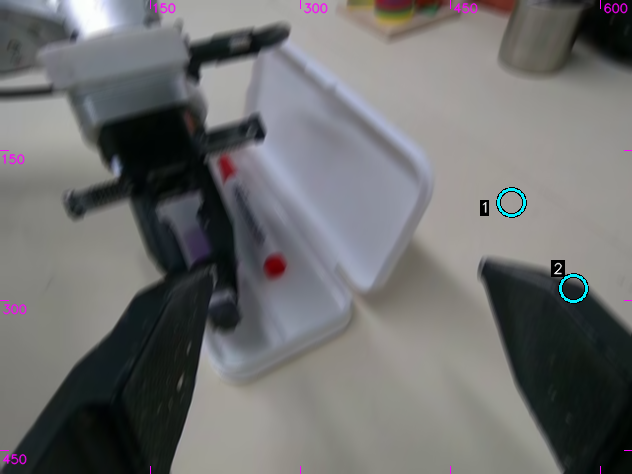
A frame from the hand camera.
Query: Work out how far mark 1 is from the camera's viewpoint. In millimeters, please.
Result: 295 mm
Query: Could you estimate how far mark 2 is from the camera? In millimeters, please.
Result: 75 mm
